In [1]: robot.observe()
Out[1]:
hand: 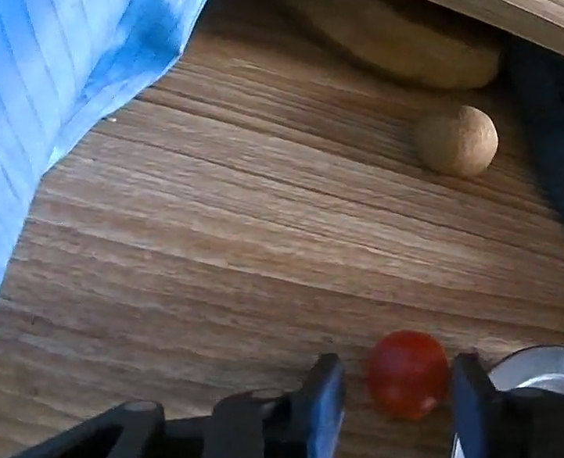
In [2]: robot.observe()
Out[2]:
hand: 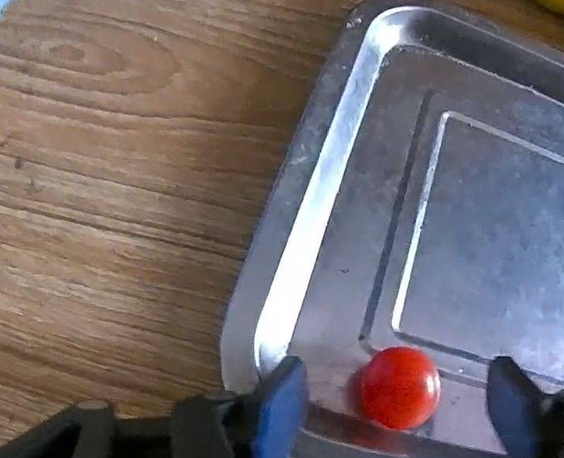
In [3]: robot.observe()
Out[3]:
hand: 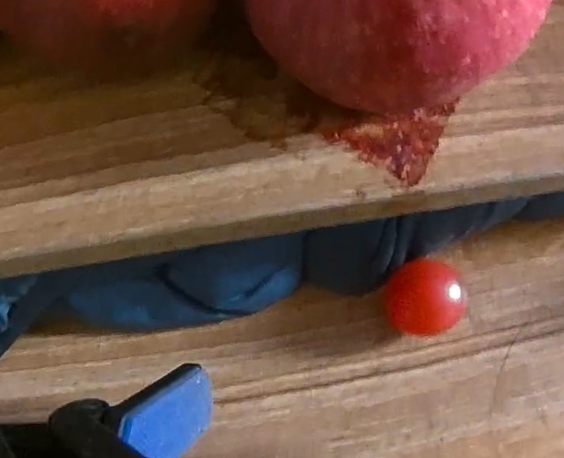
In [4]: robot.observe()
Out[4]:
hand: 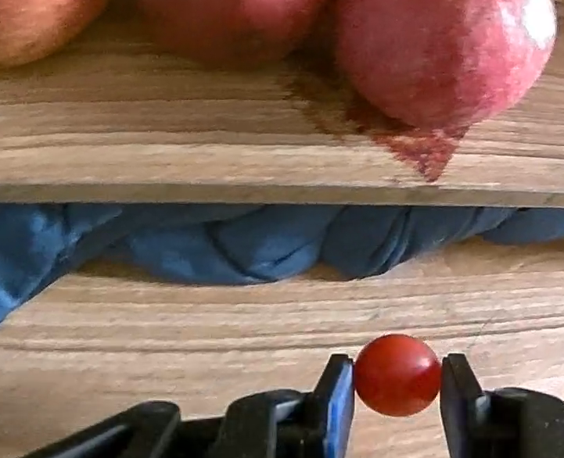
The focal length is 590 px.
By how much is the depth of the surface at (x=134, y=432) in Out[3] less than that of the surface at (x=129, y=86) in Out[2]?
12.3 centimetres
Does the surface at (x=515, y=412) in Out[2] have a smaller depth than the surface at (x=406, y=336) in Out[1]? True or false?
true
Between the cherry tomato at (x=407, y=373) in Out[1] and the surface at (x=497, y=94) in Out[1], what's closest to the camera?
the cherry tomato at (x=407, y=373) in Out[1]
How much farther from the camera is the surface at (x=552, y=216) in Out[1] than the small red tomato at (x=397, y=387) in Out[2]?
4.4 centimetres
